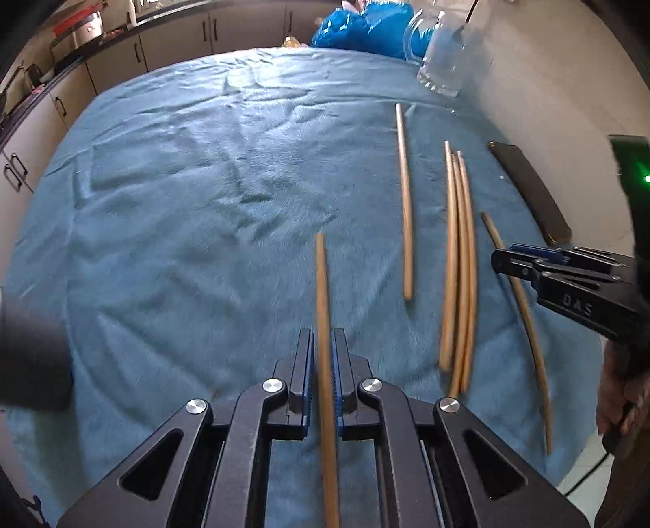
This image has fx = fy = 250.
(1) Hey, which is nearer the camera, the blue cloth near 183,202 or the point at 303,81?
Solution: The blue cloth near 183,202
(2) Is the point at 274,335 in front of the point at 351,390, as seen from the camera? Return a boolean.
Solution: False
(3) Can you tell if the point at 211,139 is closer to the camera than the point at 423,135? Return a boolean.
Solution: True
(4) Give me the range from the camera to the point at 374,409.
Solution: Roughly 2.6 in
(5) Checking: how far is the point at 527,331 from my camera right now?
Solution: Roughly 6.0 in
(6) dist the point at 274,335 to the blue cloth near 183,202?
Solution: Roughly 4.6 in
